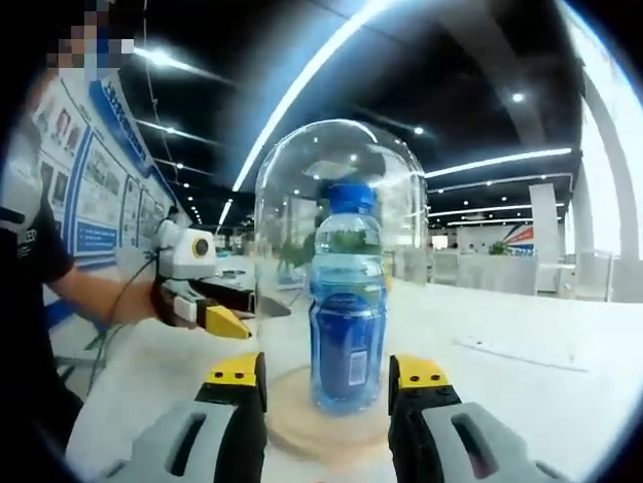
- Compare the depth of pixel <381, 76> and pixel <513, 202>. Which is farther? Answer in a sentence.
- Pixel <513, 202> is the more distant one.
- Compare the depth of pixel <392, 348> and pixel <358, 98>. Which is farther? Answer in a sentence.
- Pixel <358, 98> is the more distant one.
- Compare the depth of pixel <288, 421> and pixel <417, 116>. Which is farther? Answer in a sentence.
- Pixel <417, 116> is the more distant one.
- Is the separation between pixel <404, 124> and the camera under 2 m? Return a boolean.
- False
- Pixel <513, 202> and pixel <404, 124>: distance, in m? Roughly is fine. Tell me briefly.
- Looks like 3.7 m.
